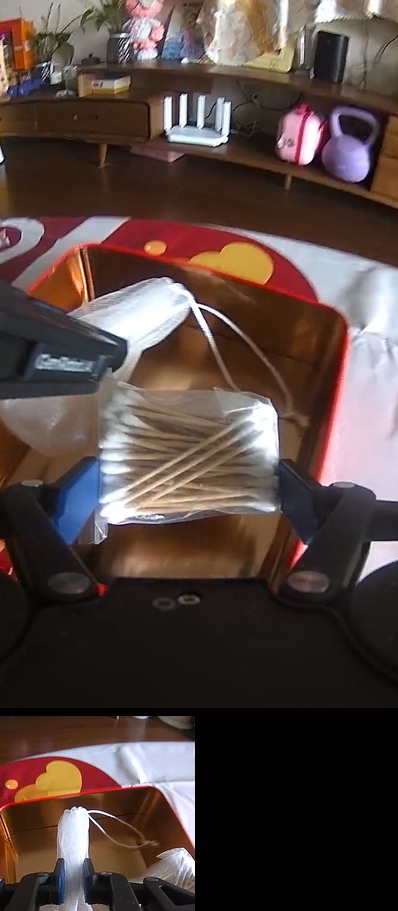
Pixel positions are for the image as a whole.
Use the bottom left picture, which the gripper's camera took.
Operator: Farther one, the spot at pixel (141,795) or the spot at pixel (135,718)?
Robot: the spot at pixel (135,718)
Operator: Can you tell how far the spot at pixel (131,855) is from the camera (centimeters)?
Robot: approx. 24.4 centimeters
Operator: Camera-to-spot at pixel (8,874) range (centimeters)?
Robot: approx. 18.0 centimeters
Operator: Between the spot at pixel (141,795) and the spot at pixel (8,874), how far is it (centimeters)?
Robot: approx. 16.9 centimeters
